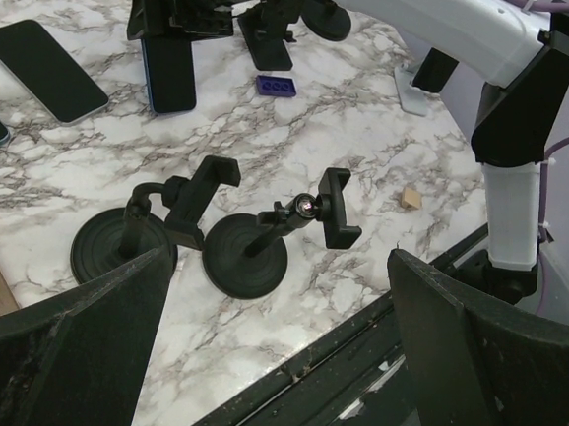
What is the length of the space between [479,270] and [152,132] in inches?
21.01

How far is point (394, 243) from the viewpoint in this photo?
61.9 centimetres

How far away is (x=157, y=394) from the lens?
40.8 centimetres

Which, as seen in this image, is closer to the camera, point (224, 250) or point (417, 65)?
point (224, 250)

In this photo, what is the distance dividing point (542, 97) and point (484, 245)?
454 millimetres

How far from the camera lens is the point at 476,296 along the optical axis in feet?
0.307

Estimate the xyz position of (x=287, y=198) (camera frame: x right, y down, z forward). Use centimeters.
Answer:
(0.5, -2.2, 56.7)

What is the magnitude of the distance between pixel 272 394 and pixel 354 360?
0.125 metres

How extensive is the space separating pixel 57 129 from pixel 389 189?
497mm

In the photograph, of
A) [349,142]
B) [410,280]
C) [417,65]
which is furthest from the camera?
[417,65]

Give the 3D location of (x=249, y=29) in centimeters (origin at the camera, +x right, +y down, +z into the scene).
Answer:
(-5.9, -31.3, 65.2)

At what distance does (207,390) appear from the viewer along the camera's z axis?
429 millimetres

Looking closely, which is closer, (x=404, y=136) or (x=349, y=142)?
(x=349, y=142)

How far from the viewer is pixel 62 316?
0.278 ft

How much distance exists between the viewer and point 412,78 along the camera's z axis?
79.8cm

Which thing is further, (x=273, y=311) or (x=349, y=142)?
(x=349, y=142)

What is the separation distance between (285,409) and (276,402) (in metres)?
0.015

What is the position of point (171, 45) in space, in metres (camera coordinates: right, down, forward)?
(-0.137, -0.203, 0.468)

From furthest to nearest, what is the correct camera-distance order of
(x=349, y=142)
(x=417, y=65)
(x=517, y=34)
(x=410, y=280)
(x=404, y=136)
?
1. (x=417, y=65)
2. (x=404, y=136)
3. (x=349, y=142)
4. (x=517, y=34)
5. (x=410, y=280)

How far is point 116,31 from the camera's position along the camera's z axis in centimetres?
55.2

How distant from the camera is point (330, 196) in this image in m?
0.356

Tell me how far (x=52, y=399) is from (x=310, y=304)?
45.5cm

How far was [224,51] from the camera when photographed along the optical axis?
62.3 cm
